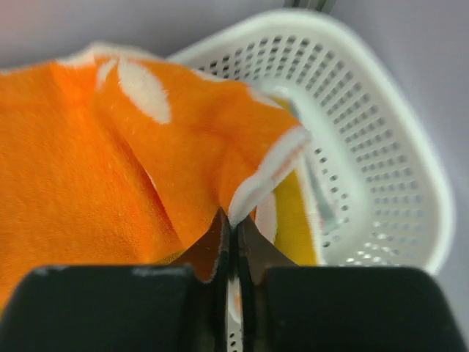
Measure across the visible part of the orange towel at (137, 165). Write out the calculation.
Real size: about 13.5 cm
Edge pixels: (103, 44), (164, 256)
Size in the image = sqrt((164 - 103)^2 + (256 - 44)^2) = 221 px
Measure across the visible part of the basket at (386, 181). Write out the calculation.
Real size: about 23.9 cm
Edge pixels: (244, 21), (436, 271)
Size in the image = sqrt((436 - 244)^2 + (271 - 21)^2) = 315 px
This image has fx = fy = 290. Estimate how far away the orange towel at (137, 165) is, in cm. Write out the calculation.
Distance = focal length * real size / size in the image = 290 * 13.5 / 221 = 17.7 cm
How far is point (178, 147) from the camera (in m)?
0.161
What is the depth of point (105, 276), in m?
0.033
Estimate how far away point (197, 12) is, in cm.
22.2
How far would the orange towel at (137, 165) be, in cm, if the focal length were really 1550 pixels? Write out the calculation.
Distance = focal length * real size / size in the image = 1550 * 13.5 / 221 = 94.7 cm
